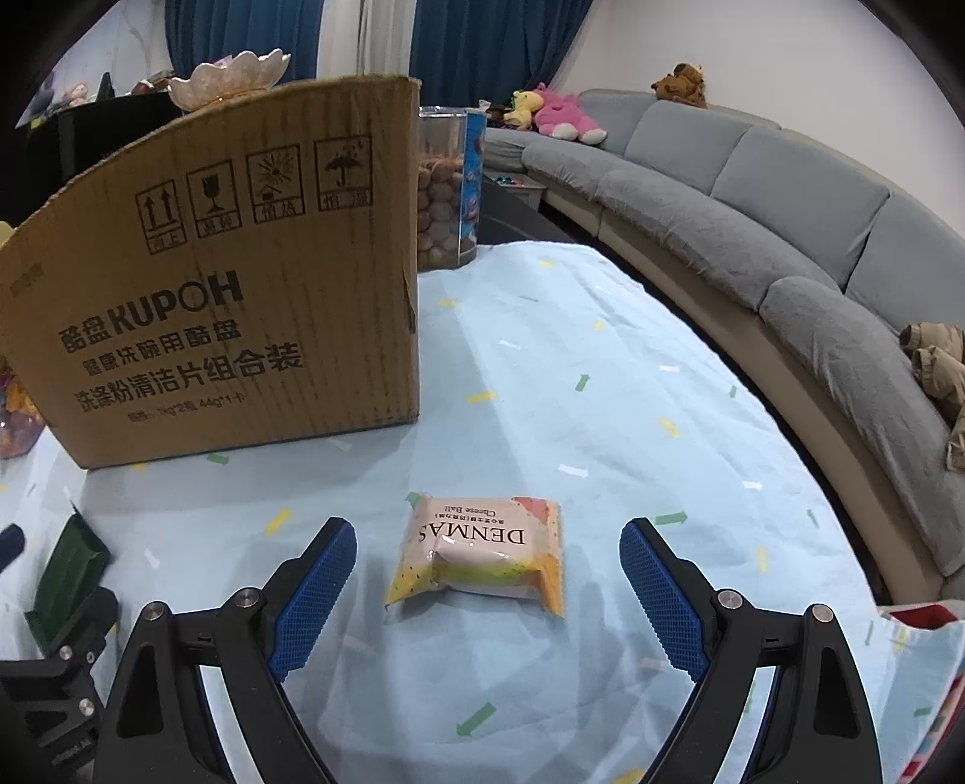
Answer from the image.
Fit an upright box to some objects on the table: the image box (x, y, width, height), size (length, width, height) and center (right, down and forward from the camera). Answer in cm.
1. wrapped snack package: [385, 494, 178, 123]; [5.7, 4.2, 2.8]; [-0.1, 5.5, 12.0] cm

